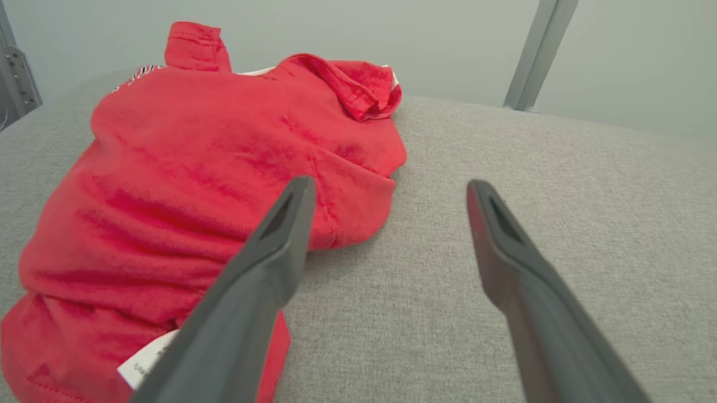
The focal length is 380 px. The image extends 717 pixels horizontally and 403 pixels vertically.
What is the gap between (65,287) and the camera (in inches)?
6.67

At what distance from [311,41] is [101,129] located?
0.527 meters

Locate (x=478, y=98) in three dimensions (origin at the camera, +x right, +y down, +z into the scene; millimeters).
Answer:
(239, -205, 735)

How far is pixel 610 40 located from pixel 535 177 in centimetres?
54.0

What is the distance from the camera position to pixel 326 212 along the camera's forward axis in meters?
0.197

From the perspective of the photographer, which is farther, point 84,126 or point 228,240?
point 84,126

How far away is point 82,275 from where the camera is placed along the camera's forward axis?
0.550 ft

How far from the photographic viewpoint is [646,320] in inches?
8.78

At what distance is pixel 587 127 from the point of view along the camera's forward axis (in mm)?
439

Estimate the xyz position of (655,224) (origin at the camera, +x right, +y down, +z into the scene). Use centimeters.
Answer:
(23.7, 1.9, 29.0)

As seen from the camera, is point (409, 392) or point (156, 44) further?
point (156, 44)

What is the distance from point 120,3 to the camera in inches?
25.07

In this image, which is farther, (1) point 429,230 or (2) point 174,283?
(1) point 429,230

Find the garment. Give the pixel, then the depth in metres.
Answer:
(192, 215), 0.176 metres

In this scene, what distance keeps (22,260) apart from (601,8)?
826 millimetres

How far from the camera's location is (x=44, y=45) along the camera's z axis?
2.254ft

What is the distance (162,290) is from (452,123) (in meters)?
0.309

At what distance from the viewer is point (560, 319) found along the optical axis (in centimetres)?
6.6
